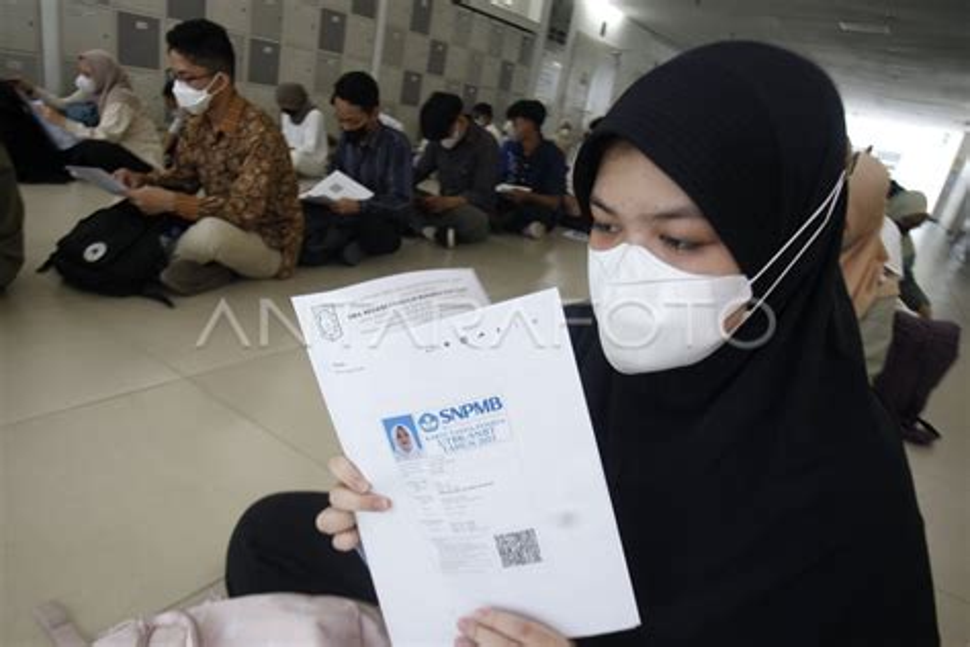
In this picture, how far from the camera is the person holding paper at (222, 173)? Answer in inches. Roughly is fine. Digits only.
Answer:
106
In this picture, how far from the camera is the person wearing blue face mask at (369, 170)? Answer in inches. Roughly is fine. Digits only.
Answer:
137
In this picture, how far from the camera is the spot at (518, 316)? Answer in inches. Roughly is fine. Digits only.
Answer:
27
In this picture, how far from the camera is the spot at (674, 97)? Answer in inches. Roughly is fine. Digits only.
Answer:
35
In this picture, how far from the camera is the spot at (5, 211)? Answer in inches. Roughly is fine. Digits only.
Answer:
85
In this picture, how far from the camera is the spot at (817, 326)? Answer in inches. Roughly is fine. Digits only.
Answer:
35
